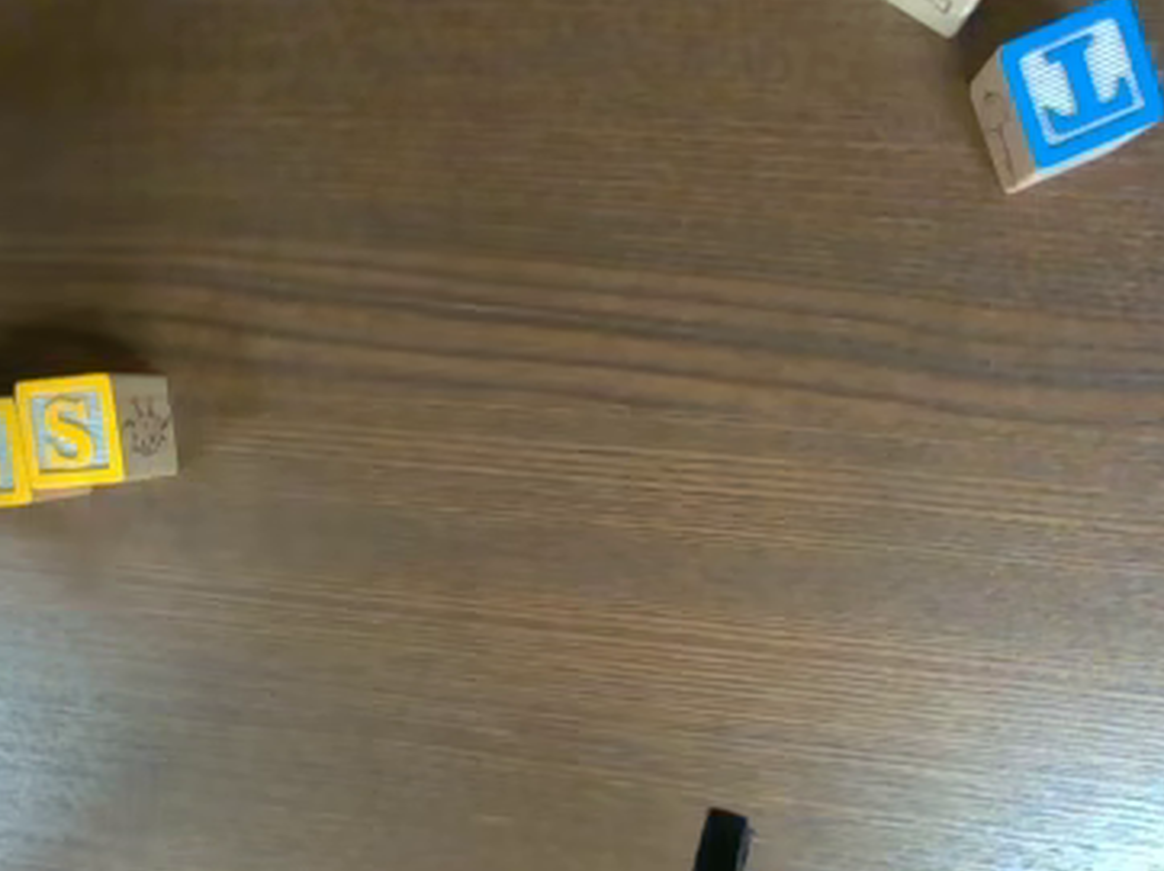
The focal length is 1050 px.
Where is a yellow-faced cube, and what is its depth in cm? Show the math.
Position in the image: (69, 406)
Opposite edges: (63, 379), (79, 487)
Apparent size = √((79 − 63)² + (487 − 379)²) = 109 px
Real size ≈ 3.0 cm
Distance = focal length × real size / apparent size = 1050 × 3.0 / 109 = 28.9 cm
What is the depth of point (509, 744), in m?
0.321
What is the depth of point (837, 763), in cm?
30.7
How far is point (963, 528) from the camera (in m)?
0.290
